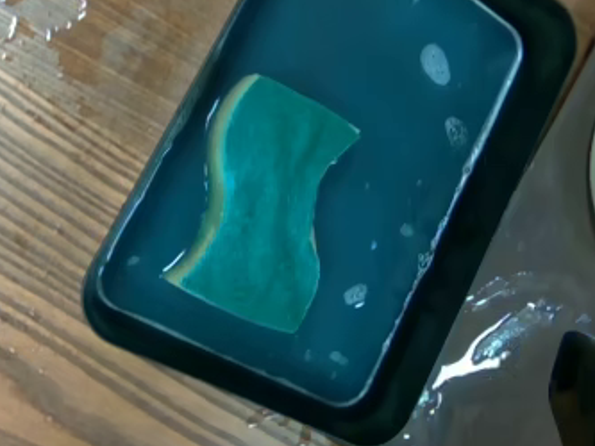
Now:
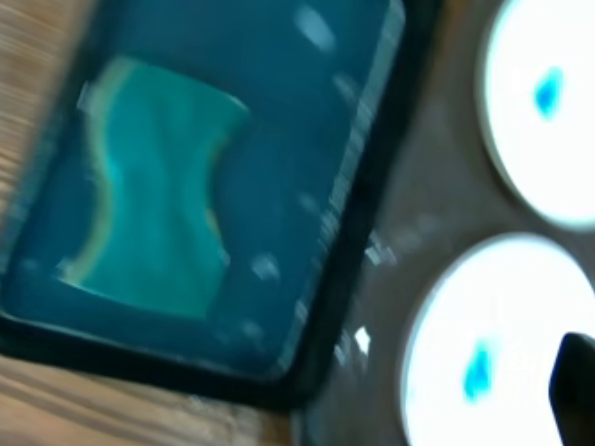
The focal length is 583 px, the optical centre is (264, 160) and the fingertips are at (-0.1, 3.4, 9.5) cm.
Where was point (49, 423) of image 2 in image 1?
[129, 414]
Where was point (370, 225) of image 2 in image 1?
[473, 272]
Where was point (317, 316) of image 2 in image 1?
[400, 353]
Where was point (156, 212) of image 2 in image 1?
[263, 225]
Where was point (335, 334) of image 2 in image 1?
[422, 376]
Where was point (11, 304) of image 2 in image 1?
[113, 292]
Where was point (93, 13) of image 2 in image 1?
[226, 26]
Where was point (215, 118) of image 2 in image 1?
[329, 141]
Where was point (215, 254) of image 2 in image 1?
[313, 274]
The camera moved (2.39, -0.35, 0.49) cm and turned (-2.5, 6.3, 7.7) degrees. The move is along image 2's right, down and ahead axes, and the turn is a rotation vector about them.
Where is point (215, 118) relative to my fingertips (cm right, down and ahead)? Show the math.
In image 1: (329, 141)
Lens distortion: small
Corrected for the turn = (329, 141) rotated by (2.5, -6.3, -7.7) degrees = (260, 111)
Disparity in x = 260 - 215 = 45 px
Pixels from centre = 260 - 264 = -4 px
Depth = (focal length × move right - pixels from centre × move ahead) / disparity = (583 × 2.39 - (-4) × 0.49) / 45 = (1393.37 - (-1.96)) / 45 = 1395.33 / 45 = 31.0 cm
Right of the camera = (x - centre x) × depth / focal length = (215 - 264) × 31.0 / 583 = -2.6 cm
Down from the camera = (y - centre y) × depth / focal length = (118 - 160) × 31.0 / 583 = -2.2 cm
Offset = (right, down, depth) - fingertips = (-2.6, -2.2, 31.0) - (-0.1, 3.4, 9.5) = (-2.5, -5.6, 21.5) cm
Would closing now pinch that exact spot? no
